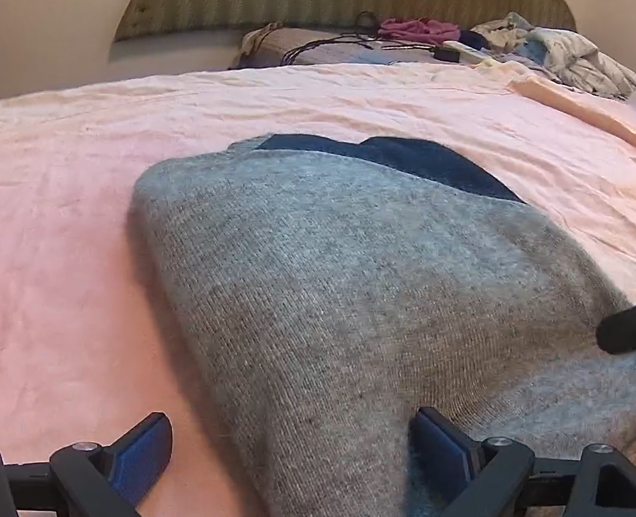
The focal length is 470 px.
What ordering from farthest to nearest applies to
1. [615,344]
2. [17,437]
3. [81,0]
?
[81,0], [615,344], [17,437]

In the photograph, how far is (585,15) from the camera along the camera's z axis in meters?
1.83

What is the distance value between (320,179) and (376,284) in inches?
2.91

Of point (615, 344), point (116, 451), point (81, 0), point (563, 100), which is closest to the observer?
point (116, 451)

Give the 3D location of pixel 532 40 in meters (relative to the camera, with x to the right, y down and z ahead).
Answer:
(0.654, -0.676, 1.208)

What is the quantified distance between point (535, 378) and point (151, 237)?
0.16 meters

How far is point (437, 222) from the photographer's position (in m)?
0.20

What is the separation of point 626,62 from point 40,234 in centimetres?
246.5

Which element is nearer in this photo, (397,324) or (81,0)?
(397,324)

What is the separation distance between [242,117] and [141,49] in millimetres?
997

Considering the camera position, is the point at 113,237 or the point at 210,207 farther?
the point at 113,237

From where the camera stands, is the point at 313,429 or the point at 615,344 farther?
the point at 615,344

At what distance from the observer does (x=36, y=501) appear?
0.250 feet

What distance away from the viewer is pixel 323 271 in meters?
0.15

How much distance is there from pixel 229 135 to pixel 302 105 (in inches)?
4.41

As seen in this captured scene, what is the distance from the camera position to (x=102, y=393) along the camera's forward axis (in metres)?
0.15

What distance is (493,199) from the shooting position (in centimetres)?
22.0

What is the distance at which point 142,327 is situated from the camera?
0.597ft

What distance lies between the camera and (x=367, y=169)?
0.23 m

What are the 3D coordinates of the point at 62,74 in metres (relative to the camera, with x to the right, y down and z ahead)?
(-0.694, -0.535, 1.090)

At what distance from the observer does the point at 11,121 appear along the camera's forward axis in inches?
16.20

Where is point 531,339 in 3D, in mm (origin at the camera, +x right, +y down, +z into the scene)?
(78, 27, 156)

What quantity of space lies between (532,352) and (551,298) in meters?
0.03
